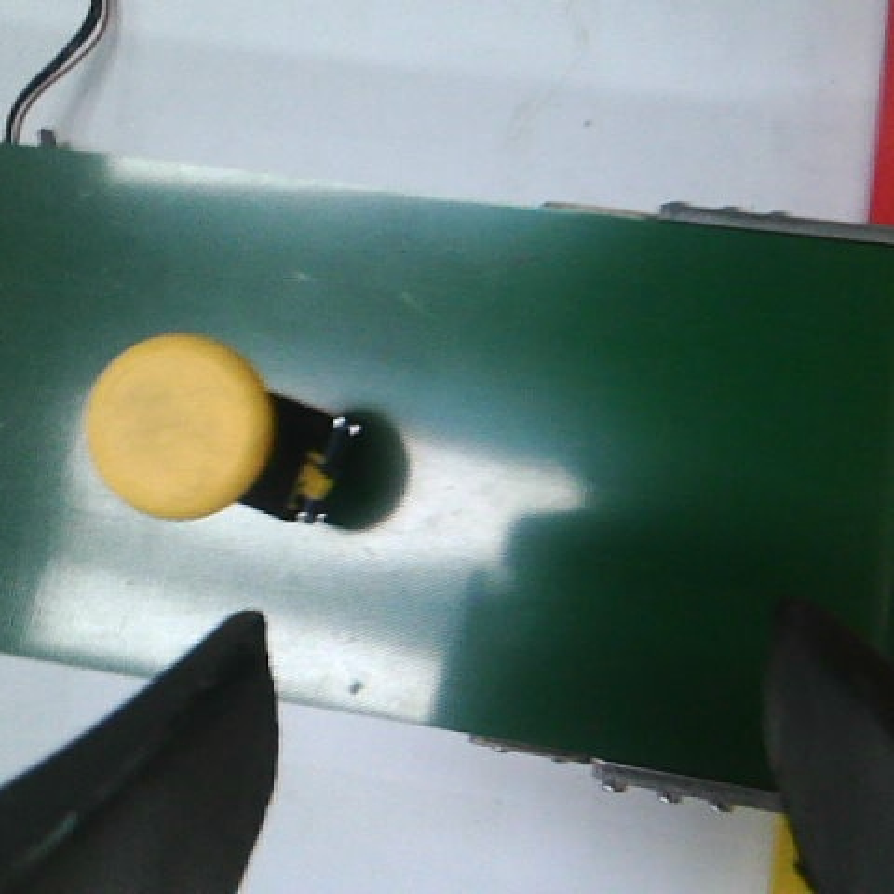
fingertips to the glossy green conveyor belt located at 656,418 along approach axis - 13.7 centimeters
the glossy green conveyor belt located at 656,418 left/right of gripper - Right
